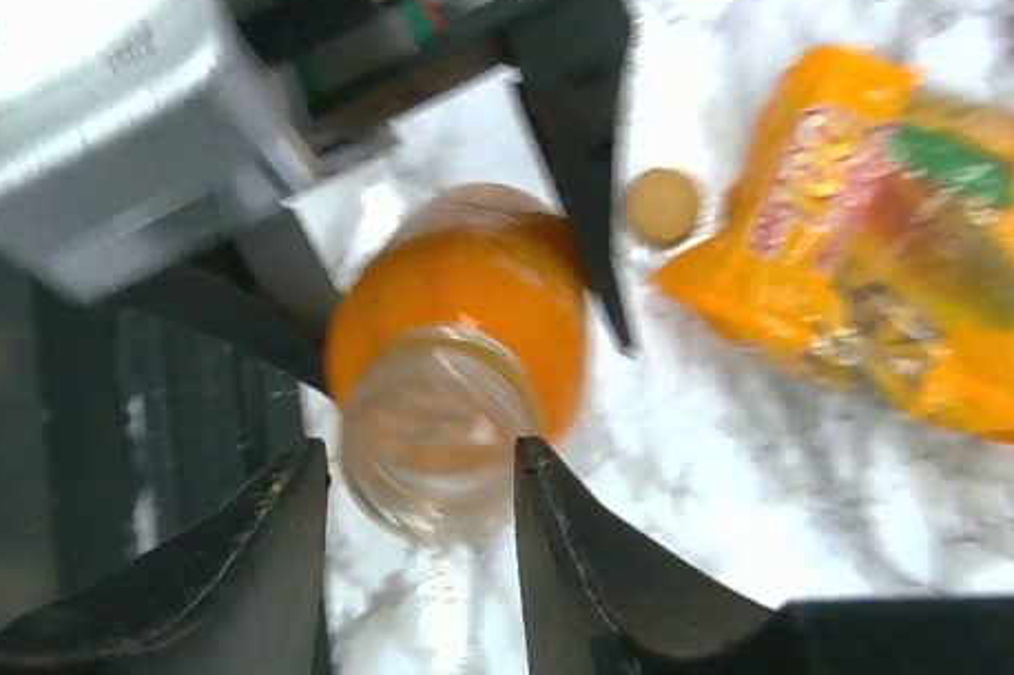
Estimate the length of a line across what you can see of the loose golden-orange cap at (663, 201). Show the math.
Real span ≈ 4.1 cm
Edges: (663, 169), (663, 248)
Apparent span = 248 - 169 = 79 px
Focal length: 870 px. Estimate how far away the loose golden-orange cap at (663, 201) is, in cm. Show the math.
Distance from the camera = focal length * real span / apparent span = 870 * 4.1 / 79 = 45.2 cm
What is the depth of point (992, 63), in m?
0.424
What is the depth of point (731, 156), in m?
0.445
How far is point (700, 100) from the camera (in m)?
0.452
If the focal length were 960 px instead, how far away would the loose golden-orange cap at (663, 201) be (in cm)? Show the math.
Distance from the camera = focal length * real span / apparent span = 960 * 4.1 / 79 = 49.8 cm
